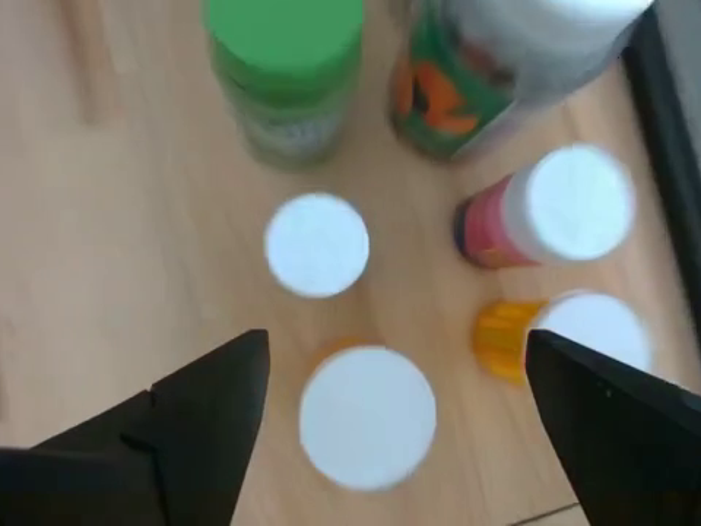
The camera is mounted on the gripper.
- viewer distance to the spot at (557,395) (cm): 9.2
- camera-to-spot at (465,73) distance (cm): 15.8
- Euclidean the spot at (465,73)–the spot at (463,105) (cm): 1.5
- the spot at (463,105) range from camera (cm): 17.2
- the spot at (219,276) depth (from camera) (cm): 22.4
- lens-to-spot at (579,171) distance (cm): 15.4
